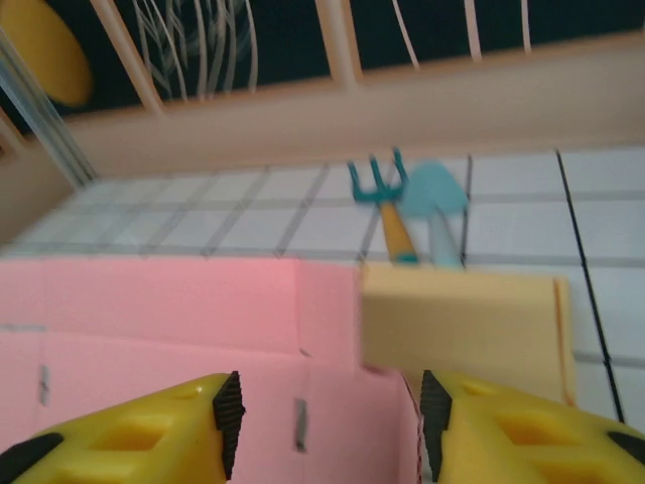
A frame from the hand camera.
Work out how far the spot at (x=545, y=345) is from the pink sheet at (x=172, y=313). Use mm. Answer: About 218mm.
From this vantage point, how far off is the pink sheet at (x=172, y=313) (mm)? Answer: About 179mm.
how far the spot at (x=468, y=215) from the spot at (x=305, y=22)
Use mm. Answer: About 324mm.
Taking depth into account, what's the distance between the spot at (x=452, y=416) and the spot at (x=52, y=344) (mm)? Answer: About 210mm.
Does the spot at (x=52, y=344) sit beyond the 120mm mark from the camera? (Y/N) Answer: Y.
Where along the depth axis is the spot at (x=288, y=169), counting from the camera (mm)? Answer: About 613mm.
